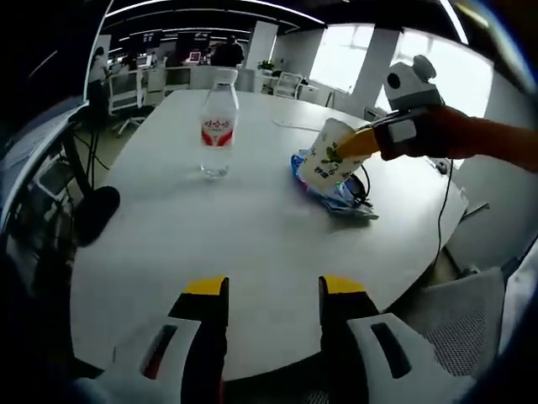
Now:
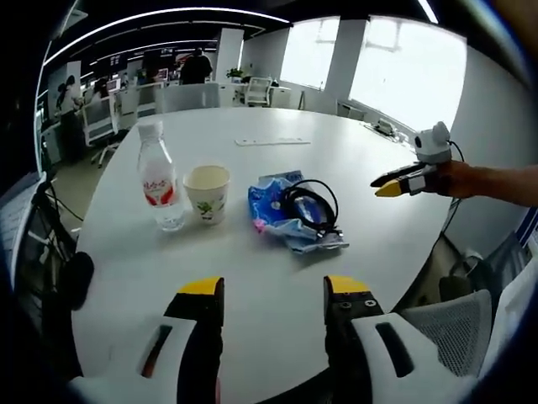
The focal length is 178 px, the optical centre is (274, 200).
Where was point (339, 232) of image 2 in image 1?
[369, 205]
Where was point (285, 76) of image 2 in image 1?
[314, 76]
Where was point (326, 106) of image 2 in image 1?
[353, 110]
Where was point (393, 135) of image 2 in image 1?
hidden
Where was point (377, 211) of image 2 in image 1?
[398, 201]
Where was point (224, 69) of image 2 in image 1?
[256, 61]
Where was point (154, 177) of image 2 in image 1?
[218, 117]
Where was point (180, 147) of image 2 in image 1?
hidden
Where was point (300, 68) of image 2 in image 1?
[330, 70]
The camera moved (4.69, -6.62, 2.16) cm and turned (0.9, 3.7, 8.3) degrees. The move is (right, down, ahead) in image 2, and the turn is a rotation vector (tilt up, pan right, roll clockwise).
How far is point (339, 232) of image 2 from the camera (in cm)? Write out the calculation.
Same point in image 1: (369, 205)
Lens distortion: too large to triangulate
Depth ~ 29.2 cm
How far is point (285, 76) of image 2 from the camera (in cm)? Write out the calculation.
Same point in image 1: (314, 76)
Lens distortion: too large to triangulate
Depth ~ 369.5 cm
